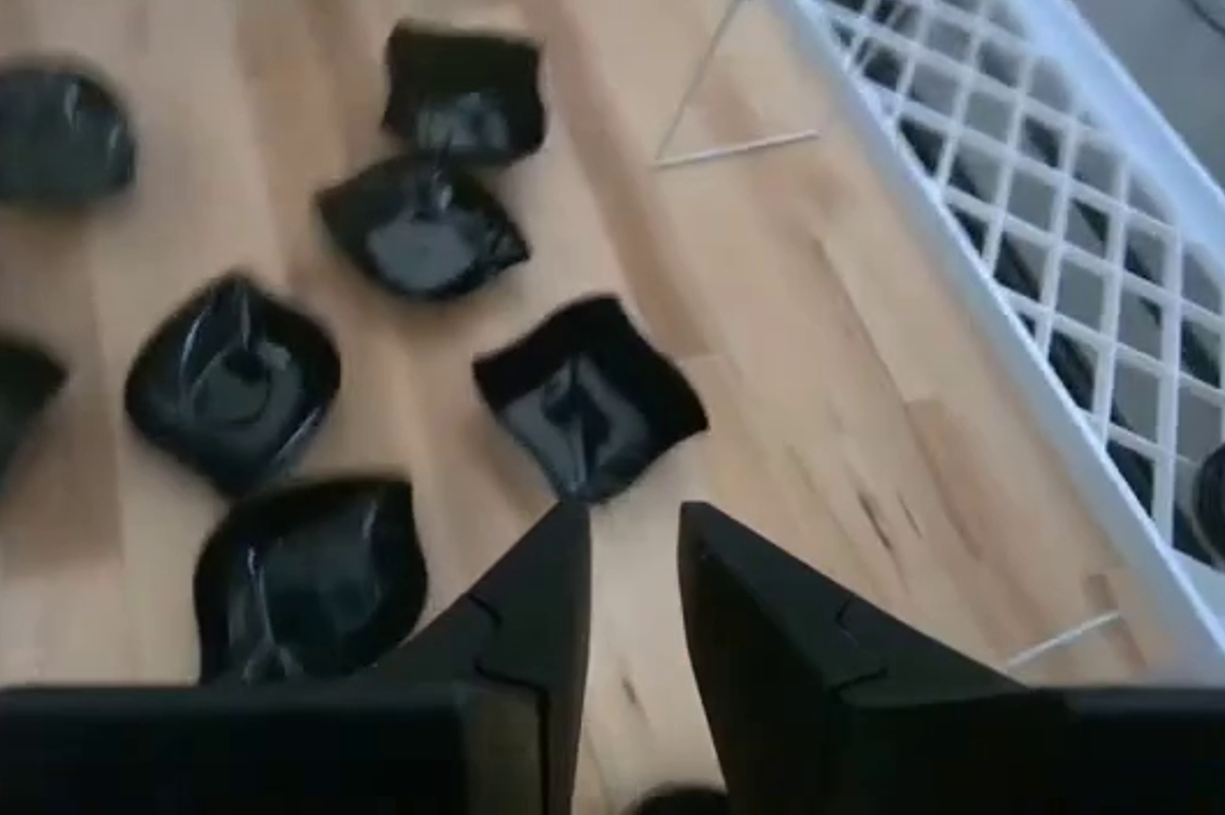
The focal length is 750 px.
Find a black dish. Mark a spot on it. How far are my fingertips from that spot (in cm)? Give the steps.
Where the fingertips would meet: at (635, 531), depth ≈ 10.9 cm
Black dish: at (235, 371), depth ≈ 32.0 cm
Ahead = object depth − fingertip depth = 32.0 − 10.9 = 21.1 cm
Right of the fingertips ≈ -15.1 cm
Down from the fingertips ≈ -3.2 cm
Total distance = √(ahead² + right² + down²) = √(21.1² + (-15.1)² + (-3.2)²) = 26.1 cm
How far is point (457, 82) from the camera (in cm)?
41.0
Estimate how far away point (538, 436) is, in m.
0.344
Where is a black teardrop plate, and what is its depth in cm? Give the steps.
Location: (427, 232)
Opposite edges: (383, 162), (463, 295)
Apparent span = √((463 − 383)² + (295 − 162)²) = 155 px
Actual span ≈ 7.8 cm
Depth = focal length × actual span ÷ apparent span = 750 × 7.8 ÷ 155 = 37.7 cm
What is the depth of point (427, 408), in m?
0.355
